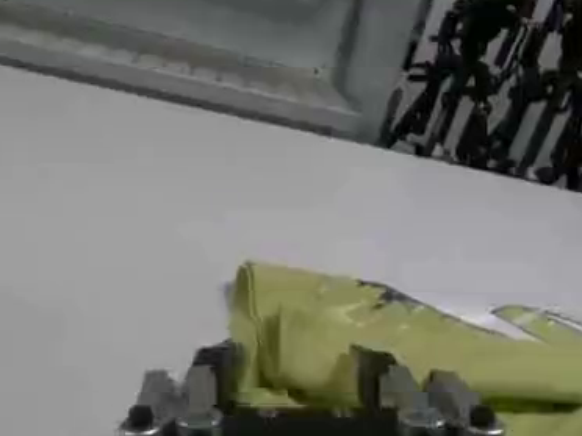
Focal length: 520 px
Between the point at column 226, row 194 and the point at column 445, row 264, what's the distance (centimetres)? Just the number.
17.4
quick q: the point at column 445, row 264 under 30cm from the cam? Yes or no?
No
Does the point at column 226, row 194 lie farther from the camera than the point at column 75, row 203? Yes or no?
Yes
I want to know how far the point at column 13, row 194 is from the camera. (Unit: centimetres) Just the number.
31.9
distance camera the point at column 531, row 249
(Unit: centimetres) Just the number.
46.4
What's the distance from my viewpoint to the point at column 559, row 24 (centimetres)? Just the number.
119.1
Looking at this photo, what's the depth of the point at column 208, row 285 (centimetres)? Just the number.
28.5
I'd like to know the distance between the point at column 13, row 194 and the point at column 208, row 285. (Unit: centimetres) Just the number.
14.5
